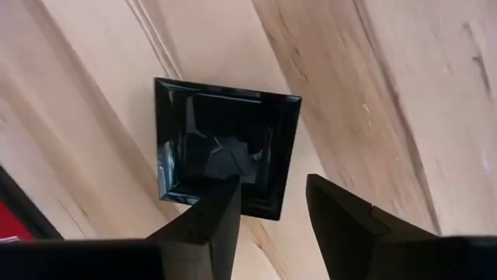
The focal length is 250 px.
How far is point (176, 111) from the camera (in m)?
0.109
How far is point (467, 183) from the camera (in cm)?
11.6
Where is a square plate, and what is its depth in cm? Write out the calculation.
Location: (225, 144)
Endpoints: (157, 140), (289, 158)
Size in the image = sqrt((289 - 157)**2 + (158 - 140)**2) = 133 px
Real size ~ 6.0 cm
Distance = focal length * real size / size in the image = 250 * 6.0 / 133 = 11.3 cm
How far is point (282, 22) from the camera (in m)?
0.103
